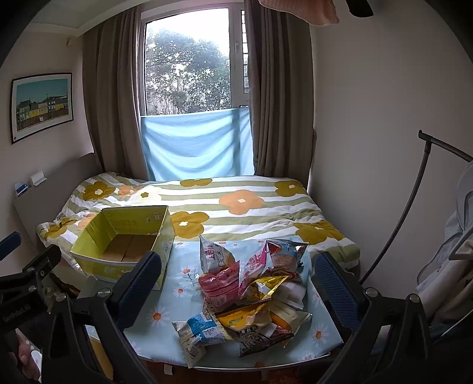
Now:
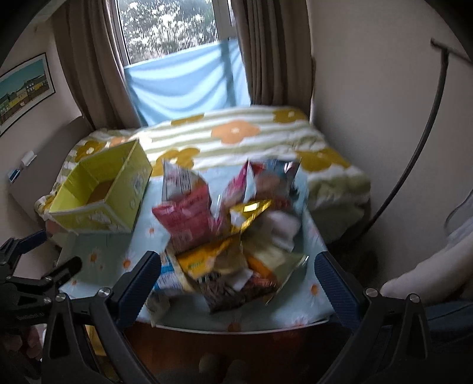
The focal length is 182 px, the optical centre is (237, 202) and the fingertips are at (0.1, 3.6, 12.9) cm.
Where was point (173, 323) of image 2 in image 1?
[208, 365]
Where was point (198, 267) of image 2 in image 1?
[239, 322]
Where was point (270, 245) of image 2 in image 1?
[287, 306]
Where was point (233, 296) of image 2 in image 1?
[264, 341]
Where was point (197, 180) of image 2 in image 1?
[228, 255]
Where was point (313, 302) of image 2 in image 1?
[318, 343]
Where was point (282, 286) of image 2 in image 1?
[294, 334]
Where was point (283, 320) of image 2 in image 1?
[296, 358]
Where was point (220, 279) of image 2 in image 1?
[257, 330]
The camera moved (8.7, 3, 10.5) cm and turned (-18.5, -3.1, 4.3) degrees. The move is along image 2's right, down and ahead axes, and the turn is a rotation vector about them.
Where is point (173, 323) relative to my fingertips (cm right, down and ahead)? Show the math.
Same point in image 1: (208, 365)
Lens distortion: too large to triangulate
Depth ≈ 24.1 cm
Right of the camera ≈ -10.8 cm
Down from the camera ≈ 20.3 cm
From the fingertips = (right, down, depth) − fingertips = (-10.8, 20.3, 24.1) − (0.1, 3.6, 12.9) = (-10.9, 16.7, 11.2) cm
Between the fingers? no
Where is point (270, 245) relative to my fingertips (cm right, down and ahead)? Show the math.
Same point in image 1: (287, 306)
Lens distortion: too large to triangulate
Depth ≈ 27.4 cm
Right of the camera ≈ 5.1 cm
Down from the camera ≈ 6.7 cm
From the fingertips = (right, down, depth) − fingertips = (5.1, 6.7, 27.4) − (0.1, 3.6, 12.9) = (5.0, 3.1, 14.5) cm
Between the fingers? no
